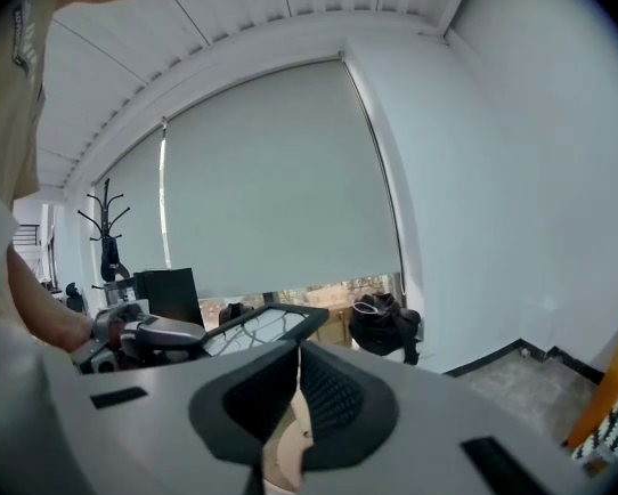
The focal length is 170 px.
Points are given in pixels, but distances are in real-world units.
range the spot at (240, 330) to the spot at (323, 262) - 86.8 centimetres.
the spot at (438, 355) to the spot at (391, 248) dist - 72.1 centimetres.
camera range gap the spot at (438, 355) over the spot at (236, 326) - 59.1 centimetres.
